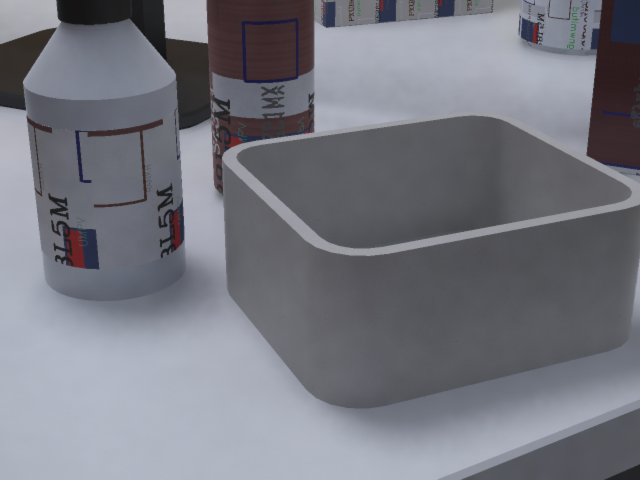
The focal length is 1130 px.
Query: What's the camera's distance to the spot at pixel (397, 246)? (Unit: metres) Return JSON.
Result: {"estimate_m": 0.386}
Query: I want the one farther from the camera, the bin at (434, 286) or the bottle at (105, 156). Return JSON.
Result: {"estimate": "bottle"}
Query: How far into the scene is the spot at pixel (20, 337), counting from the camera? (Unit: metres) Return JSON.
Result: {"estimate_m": 0.452}
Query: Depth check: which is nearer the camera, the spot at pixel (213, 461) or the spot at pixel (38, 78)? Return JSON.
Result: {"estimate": "spot at pixel (213, 461)"}
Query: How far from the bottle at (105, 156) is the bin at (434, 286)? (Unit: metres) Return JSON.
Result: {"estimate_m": 0.149}
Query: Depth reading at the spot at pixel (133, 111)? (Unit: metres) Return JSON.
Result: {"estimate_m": 0.452}
